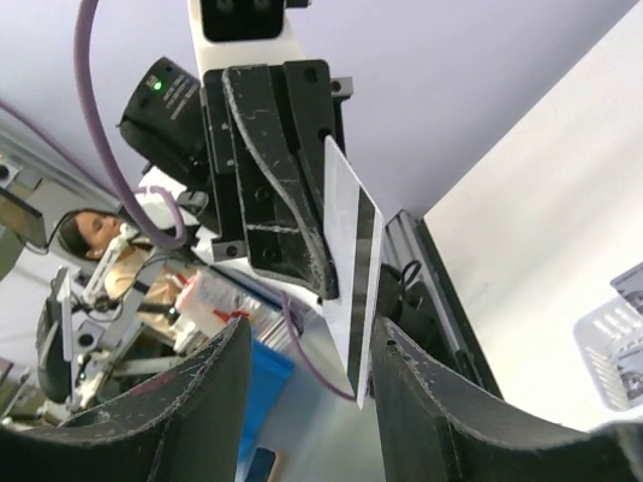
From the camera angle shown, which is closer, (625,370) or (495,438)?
(495,438)

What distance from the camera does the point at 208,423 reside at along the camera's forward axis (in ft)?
0.273

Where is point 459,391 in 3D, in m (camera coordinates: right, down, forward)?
(0.026, 0.028, 0.088)

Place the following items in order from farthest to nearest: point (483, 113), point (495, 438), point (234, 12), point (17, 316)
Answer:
point (17, 316) > point (483, 113) > point (234, 12) > point (495, 438)

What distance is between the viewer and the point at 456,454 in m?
0.059

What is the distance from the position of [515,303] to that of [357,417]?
26.2 cm

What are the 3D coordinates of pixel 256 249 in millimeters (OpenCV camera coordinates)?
(-32, 4, 231)

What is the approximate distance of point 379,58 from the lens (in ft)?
2.369

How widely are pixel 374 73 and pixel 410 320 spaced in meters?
0.391

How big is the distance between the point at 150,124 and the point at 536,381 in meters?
0.399

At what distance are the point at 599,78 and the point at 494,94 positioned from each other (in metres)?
0.170

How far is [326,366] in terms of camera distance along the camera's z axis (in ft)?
2.523

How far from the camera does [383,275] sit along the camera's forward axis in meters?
0.534

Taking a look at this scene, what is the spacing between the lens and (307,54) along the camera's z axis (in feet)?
2.348

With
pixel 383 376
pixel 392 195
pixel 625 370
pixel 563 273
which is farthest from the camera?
pixel 392 195

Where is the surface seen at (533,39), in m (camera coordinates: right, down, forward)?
(0.317, -0.303, 0.713)

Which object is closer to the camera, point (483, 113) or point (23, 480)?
point (23, 480)

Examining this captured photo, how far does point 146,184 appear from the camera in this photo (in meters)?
0.538

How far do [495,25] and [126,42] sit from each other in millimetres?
533

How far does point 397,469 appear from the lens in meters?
0.096

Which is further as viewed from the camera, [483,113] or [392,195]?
[392,195]

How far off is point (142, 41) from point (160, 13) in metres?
0.047

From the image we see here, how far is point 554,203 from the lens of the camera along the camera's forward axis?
550mm
